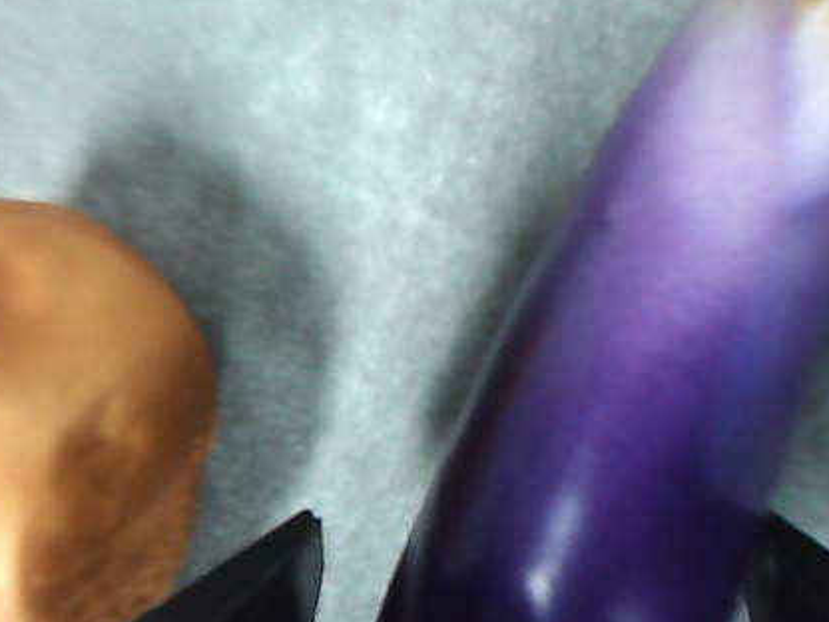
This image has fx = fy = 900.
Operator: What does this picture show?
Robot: A shiny purple eggplant and a rounded orange-brown object lie on a pale grey surface, with dark gripper fingers at the bottom edge.
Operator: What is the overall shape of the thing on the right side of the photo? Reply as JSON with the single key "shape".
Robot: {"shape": "long and rounded"}
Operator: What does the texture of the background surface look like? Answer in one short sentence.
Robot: It looks mottled and slightly grainy.
Operator: closest to fingertips? the point at <26, 447> / the eggplant at <654, 425>
Robot: The eggplant.
